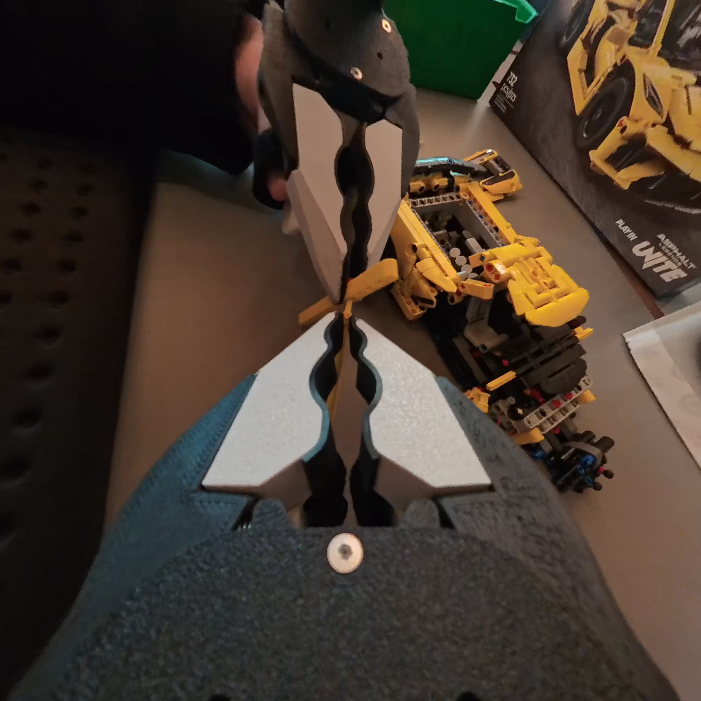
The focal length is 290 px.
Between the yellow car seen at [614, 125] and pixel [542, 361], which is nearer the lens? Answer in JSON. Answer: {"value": "pixel [542, 361]"}
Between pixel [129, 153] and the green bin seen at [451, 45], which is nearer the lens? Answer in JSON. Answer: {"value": "pixel [129, 153]"}
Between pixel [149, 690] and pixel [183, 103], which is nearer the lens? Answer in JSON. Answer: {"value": "pixel [149, 690]"}
